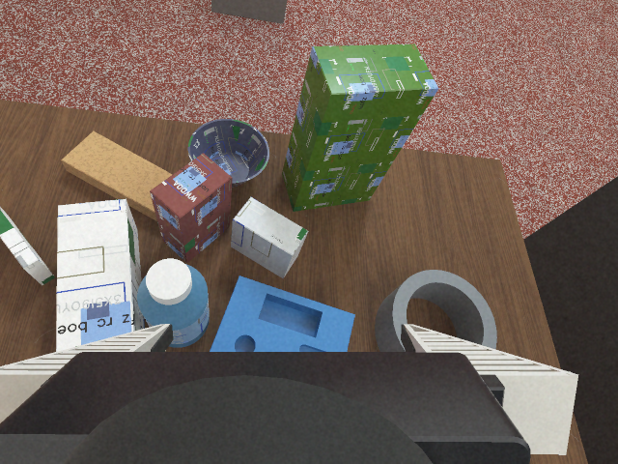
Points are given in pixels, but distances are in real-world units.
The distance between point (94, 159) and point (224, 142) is 13.3 centimeters.
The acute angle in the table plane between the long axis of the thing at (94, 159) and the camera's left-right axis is 27 deg.
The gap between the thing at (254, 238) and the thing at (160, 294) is 6.0 centimeters.
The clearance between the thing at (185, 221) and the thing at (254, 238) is 1.4 centimeters.
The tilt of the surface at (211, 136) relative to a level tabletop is 62 deg.
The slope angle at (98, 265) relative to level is 0 deg.
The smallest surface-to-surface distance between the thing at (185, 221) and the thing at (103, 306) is 2.2 centimeters.
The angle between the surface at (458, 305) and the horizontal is 90 deg.
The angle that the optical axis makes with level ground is 60 deg.
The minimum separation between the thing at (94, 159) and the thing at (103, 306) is 1.8 centimeters.
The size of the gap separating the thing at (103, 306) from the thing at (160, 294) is 0.5 centimeters.
